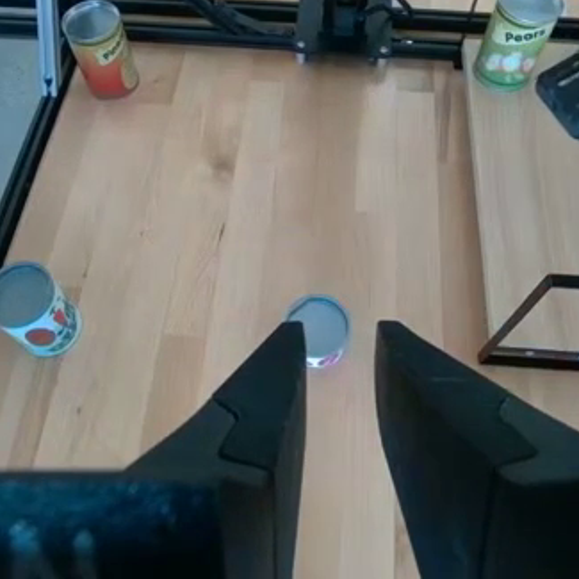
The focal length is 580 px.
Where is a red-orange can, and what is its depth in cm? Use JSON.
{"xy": [93, 20], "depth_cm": 67.2}
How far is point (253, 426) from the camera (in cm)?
6.6
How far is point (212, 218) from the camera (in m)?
0.655
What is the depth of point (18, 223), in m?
0.657
